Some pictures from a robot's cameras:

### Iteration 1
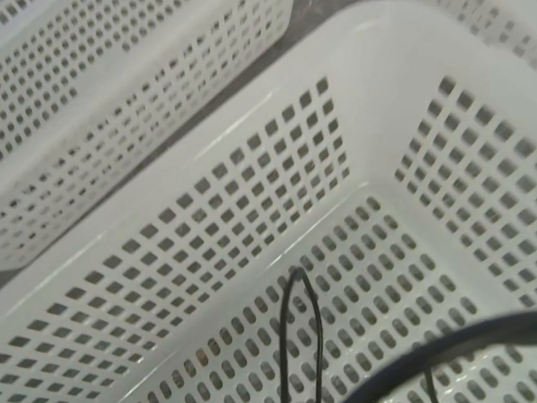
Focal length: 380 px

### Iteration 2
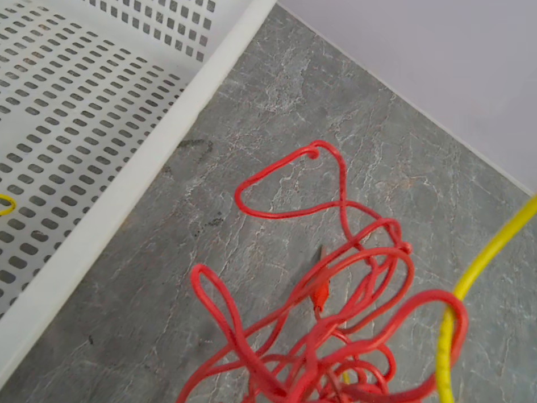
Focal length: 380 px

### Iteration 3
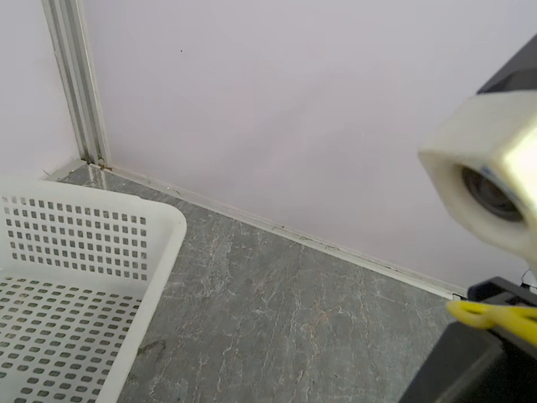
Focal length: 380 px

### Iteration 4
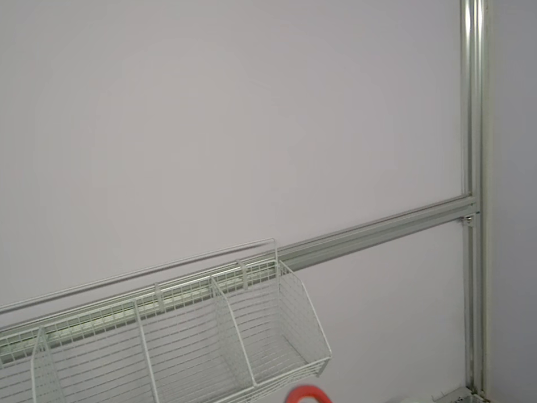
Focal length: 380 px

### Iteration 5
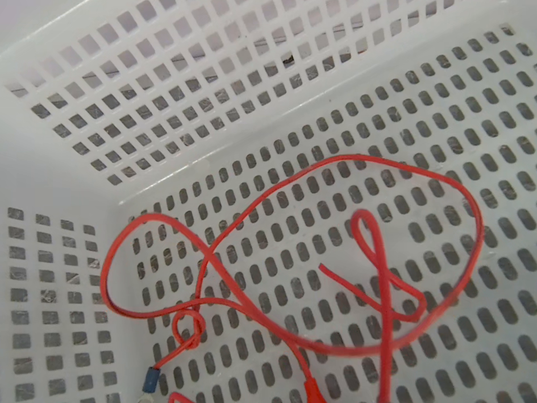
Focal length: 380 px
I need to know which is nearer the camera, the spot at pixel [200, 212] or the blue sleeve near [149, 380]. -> The blue sleeve near [149, 380].
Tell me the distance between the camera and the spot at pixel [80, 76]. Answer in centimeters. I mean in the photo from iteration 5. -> 19.3 cm.
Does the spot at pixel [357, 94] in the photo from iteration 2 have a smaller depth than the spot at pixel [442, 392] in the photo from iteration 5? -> No.
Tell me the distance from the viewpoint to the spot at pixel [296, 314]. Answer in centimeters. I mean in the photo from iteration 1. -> 23.4 cm.
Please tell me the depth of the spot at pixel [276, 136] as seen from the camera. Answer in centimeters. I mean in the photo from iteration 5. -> 23.5 cm.
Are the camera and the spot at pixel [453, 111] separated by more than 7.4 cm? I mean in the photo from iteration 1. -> Yes.
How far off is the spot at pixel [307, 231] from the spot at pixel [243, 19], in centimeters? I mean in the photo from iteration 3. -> 30.6 cm.
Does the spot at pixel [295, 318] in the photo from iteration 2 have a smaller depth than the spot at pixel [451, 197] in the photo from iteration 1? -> No.
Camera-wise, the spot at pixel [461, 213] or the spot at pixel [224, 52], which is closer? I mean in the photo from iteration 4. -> The spot at pixel [224, 52].
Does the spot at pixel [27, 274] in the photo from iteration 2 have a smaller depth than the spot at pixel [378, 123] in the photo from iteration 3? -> Yes.
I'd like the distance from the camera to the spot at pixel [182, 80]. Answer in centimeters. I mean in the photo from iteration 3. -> 56.8 cm.
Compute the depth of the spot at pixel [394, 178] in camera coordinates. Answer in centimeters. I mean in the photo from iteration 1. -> 23.6 cm.
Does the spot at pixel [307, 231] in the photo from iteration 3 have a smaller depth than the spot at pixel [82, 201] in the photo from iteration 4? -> No.
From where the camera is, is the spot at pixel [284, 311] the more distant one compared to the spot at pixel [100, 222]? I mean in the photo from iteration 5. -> No.
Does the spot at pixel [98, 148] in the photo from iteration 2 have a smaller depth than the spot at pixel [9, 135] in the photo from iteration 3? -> Yes.
